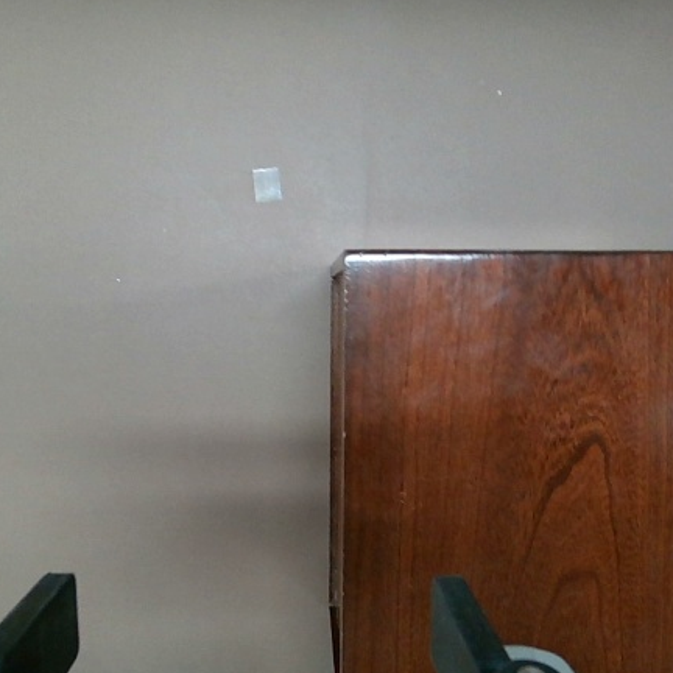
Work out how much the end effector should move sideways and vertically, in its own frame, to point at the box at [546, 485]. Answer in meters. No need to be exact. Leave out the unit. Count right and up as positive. 0.17, -0.03
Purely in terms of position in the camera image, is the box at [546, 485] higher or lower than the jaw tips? higher
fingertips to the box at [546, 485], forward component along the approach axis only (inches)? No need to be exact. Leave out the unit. 8
